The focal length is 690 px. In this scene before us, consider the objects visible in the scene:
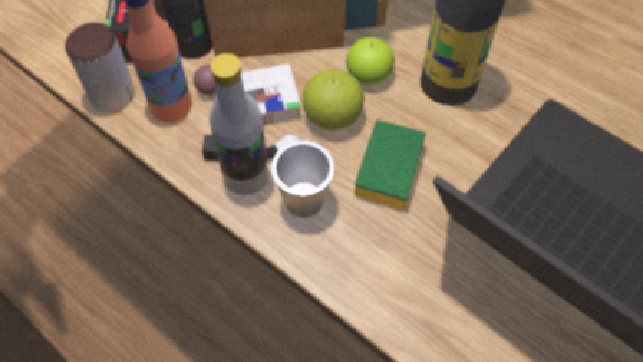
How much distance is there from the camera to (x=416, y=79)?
957mm

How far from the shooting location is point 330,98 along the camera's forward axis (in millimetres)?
857

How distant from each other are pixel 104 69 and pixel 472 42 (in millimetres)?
456

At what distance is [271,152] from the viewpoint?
2.882 feet

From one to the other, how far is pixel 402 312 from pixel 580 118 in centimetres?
34.7

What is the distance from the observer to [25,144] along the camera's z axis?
1885 millimetres

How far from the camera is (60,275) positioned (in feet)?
5.592

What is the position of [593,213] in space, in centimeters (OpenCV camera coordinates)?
(31.4, 3.5, 85.0)

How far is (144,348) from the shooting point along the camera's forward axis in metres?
1.624

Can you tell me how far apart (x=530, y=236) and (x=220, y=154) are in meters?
0.371

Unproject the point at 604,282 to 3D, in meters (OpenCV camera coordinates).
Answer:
(0.308, 0.108, 0.811)

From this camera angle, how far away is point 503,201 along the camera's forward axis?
856 mm

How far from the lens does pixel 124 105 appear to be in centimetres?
92.6

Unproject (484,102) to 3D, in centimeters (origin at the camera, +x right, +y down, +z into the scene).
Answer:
(21.5, -10.6, 93.9)

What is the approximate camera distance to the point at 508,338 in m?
0.793
